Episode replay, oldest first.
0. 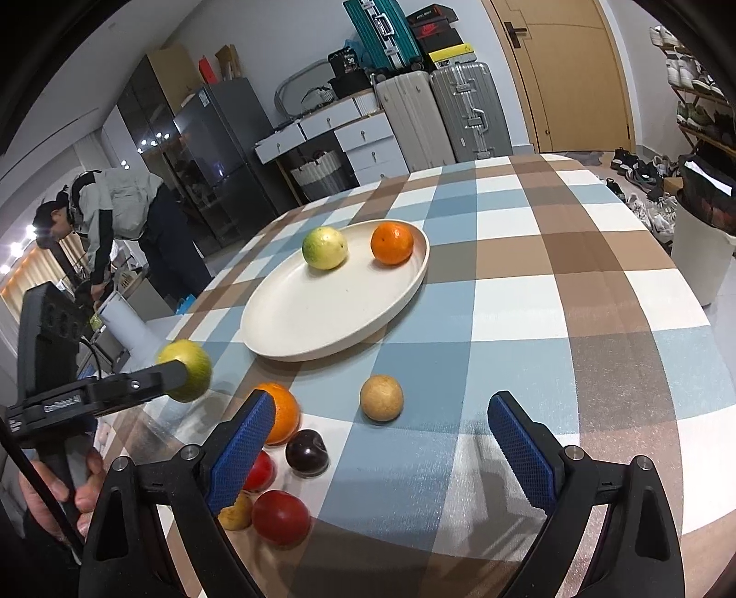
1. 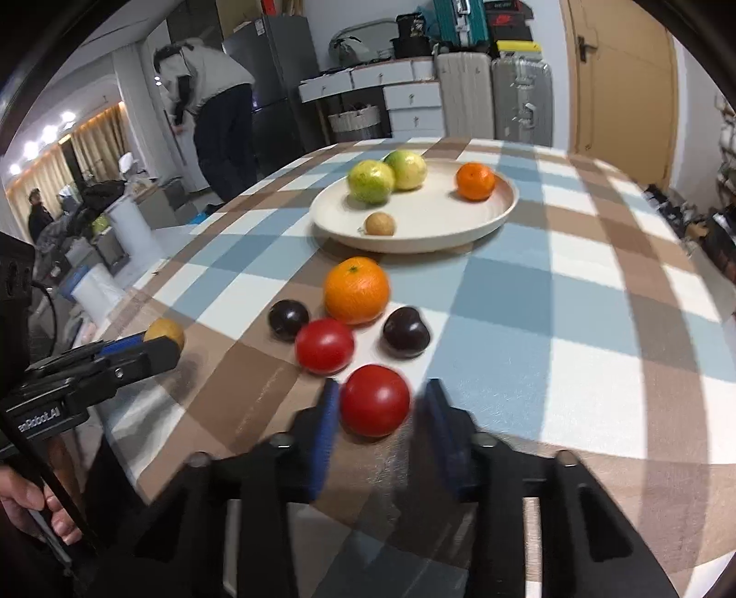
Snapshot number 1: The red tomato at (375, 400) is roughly 0.03 m across.
